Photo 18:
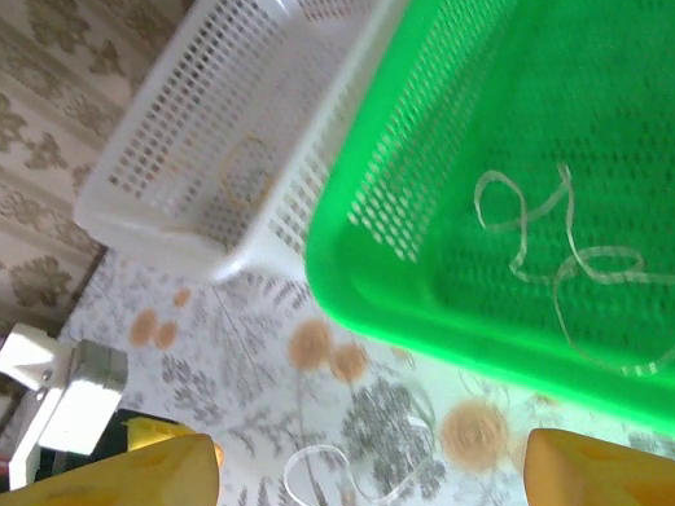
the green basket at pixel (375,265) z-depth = 0.323 m
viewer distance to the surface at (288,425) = 0.371 m
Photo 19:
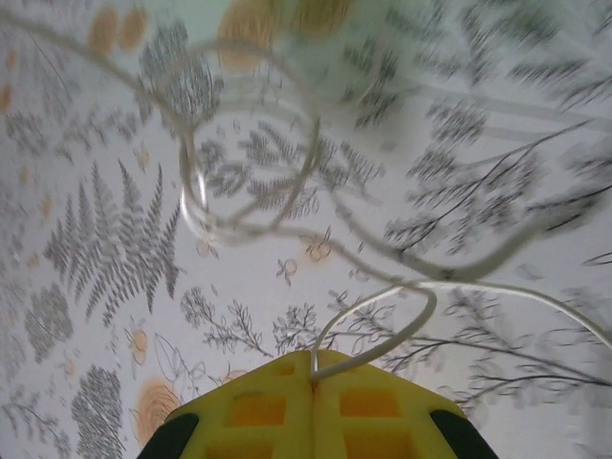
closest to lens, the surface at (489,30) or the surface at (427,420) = the surface at (427,420)
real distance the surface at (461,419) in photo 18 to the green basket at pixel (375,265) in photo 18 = 0.109 m
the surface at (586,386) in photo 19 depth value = 0.092 m
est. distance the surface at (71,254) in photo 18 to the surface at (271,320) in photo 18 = 0.383 m
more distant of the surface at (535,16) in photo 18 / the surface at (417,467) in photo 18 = the surface at (535,16) in photo 18
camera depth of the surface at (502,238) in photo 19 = 0.105 m
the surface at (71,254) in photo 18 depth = 0.671 m
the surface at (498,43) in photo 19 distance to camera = 0.111 m
